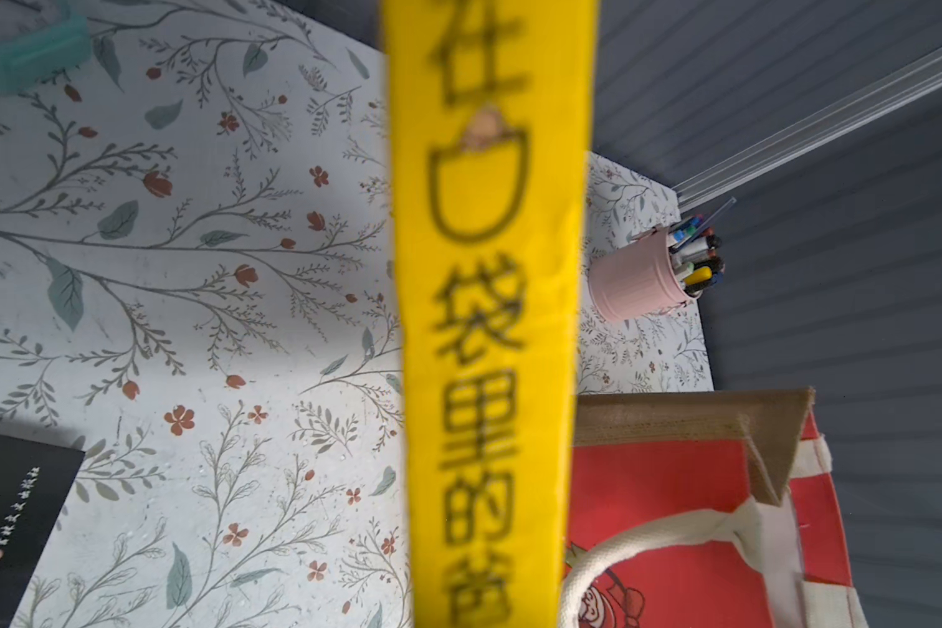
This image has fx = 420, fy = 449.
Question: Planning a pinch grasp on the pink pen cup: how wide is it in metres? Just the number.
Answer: 0.109

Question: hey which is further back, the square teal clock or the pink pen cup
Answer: pink pen cup

